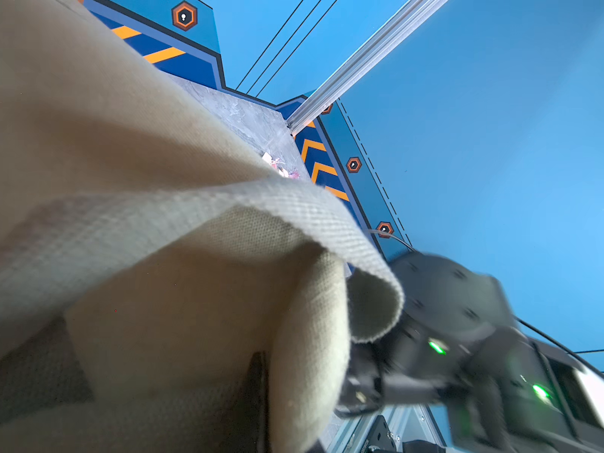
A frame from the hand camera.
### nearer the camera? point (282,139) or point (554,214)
Point (554,214)

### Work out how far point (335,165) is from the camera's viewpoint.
81.6cm

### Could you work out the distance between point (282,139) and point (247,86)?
16.8cm

